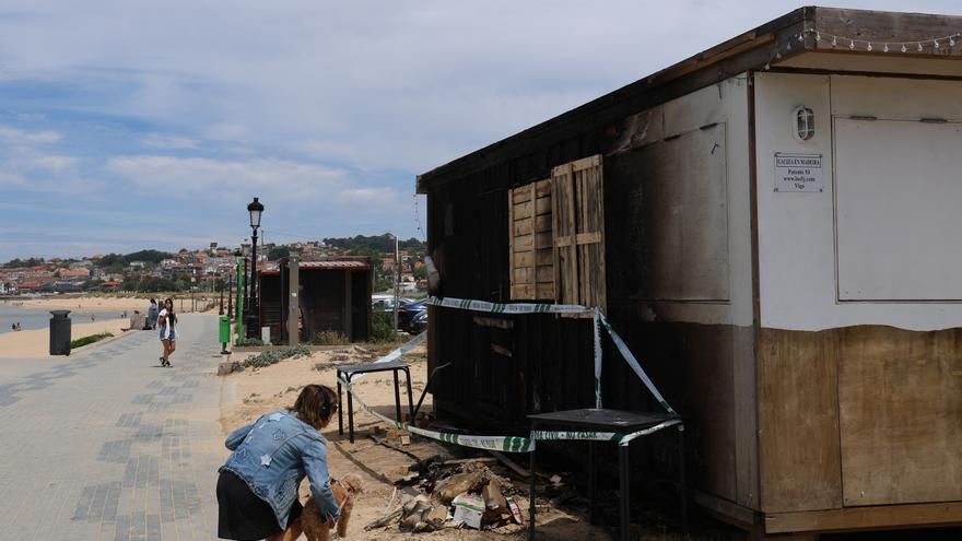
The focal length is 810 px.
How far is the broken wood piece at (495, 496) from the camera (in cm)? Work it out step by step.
Edges: (487, 479), (498, 509)
Actual size ≈ 23.1 cm
Size in the image = sqrt((498 - 487)^2 + (509 - 479)^2) = 32 px
Depth = focal length * actual size / size in the image = 810 * 23.1 / 32 = 584.7 cm
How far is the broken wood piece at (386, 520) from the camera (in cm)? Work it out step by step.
Edges: (365, 530), (403, 510)
Actual size ≈ 31.9 cm
Size in the image = sqrt((403 - 365)^2 + (530 - 510)^2) = 43 px
Depth = focal length * actual size / size in the image = 810 * 31.9 / 43 = 600.9 cm
